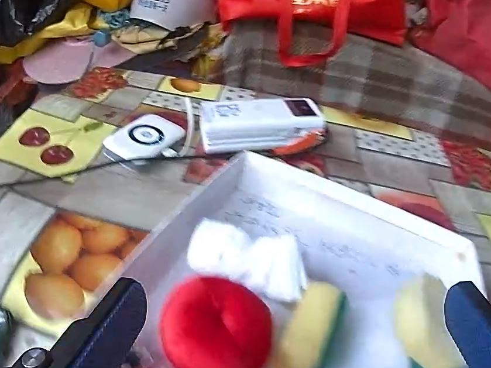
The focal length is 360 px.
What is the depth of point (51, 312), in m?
0.19
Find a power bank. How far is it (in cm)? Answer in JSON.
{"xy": [262, 126], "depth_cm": 40.7}
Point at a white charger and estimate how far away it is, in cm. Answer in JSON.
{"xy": [145, 140], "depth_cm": 36.2}
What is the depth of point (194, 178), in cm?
35.5
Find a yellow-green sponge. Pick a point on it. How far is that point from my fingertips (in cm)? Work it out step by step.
Where the fingertips would meet: pixel (294, 280), depth ≈ 13.1 cm
Yellow-green sponge: pixel (312, 333), depth ≈ 19.1 cm
Forward = object depth - fingertip depth = 19.1 - 13.1 = 6.0 cm
Right of the fingertips ≈ 1.0 cm
Down from the fingertips ≈ 4.8 cm
Distance = sqrt(forward^2 + right^2 + down^2) = sqrt(6.0^2 + 1.0^2 + 4.8^2) = 7.7 cm
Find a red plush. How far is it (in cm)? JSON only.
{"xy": [215, 333], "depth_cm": 16.8}
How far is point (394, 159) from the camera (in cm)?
50.6
